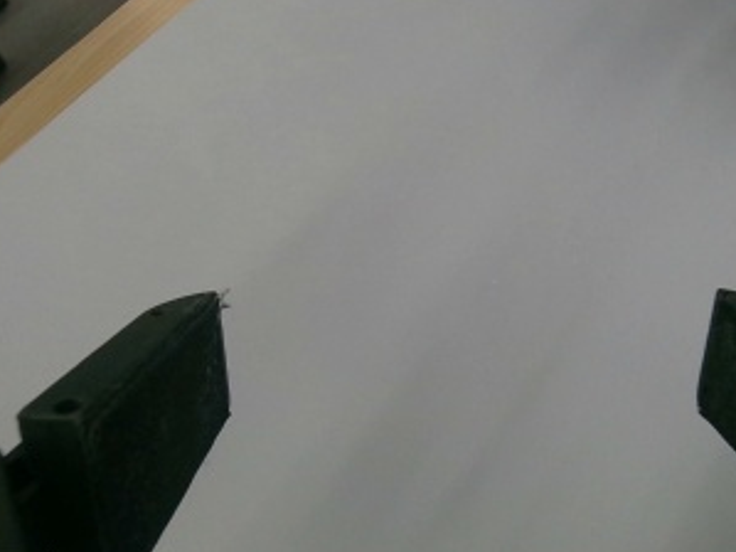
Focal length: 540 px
Query: Distance of the surface at (x=28, y=57) from the lens?
Result: Roughly 145.9 centimeters.
Query: how far away is the surface at (x=272, y=385) from the surface at (x=550, y=102)
Result: ~19.0 centimeters
Query: In this picture, how far from the camera is the surface at (x=272, y=385)?
Result: Looks like 23.2 centimeters.
Query: From the camera, how far is the surface at (x=257, y=82)?
Result: About 32.5 centimeters.
Query: Depth estimate for the surface at (x=313, y=35), please.
Result: Somewhere near 33.1 centimeters.
